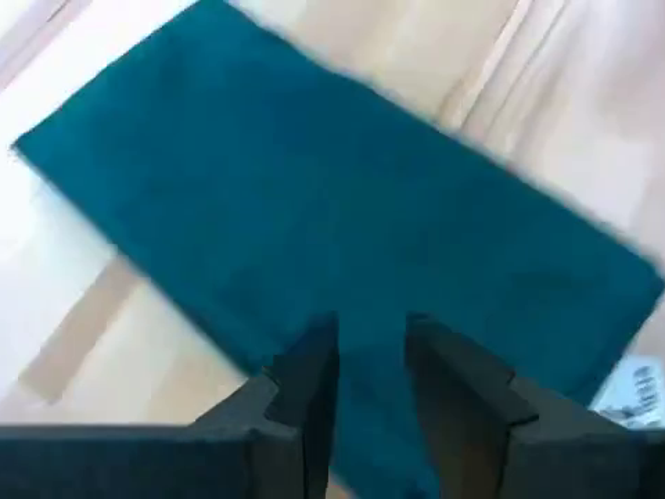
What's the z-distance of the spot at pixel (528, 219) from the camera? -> Roughly 16.5 centimeters
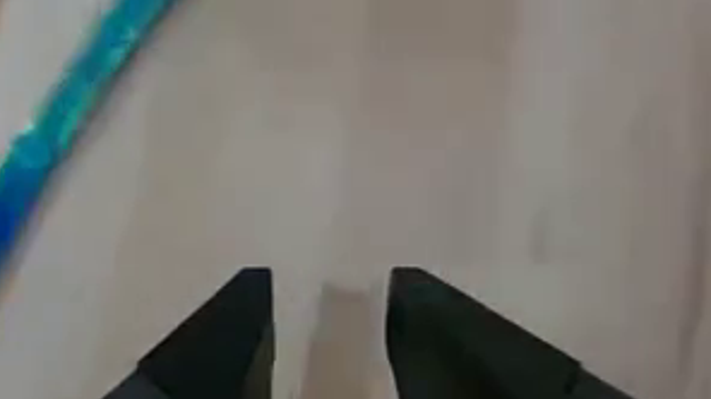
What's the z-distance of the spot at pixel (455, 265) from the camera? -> Roughly 18.7 centimeters
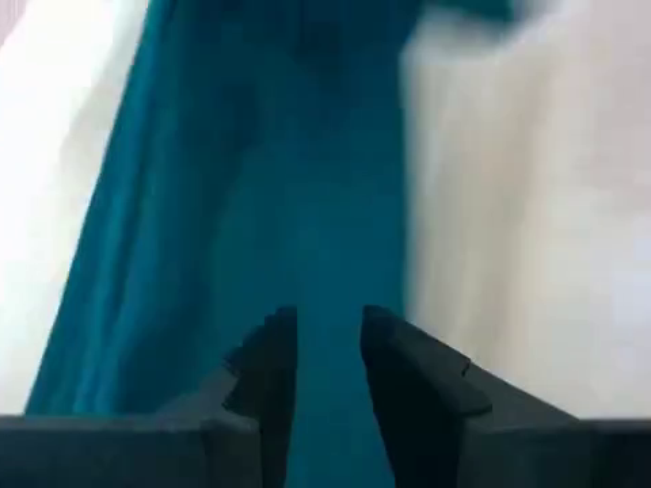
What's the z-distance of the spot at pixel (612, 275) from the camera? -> Roughly 15.7 centimeters
